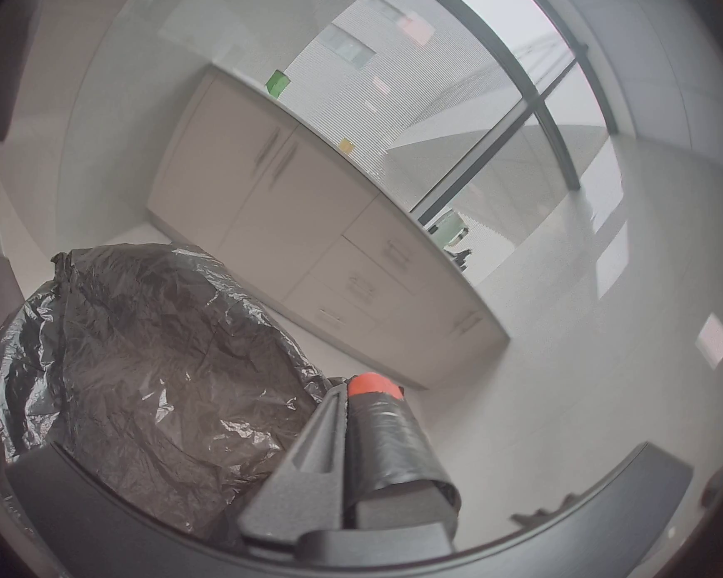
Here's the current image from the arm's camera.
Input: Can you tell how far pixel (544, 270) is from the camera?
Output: 1.27 m
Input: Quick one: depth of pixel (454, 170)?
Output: 1.20 m
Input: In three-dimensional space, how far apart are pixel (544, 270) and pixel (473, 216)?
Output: 0.65 m
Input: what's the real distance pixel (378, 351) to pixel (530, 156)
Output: 1.73 m
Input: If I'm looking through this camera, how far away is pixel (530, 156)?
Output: 1.17 m
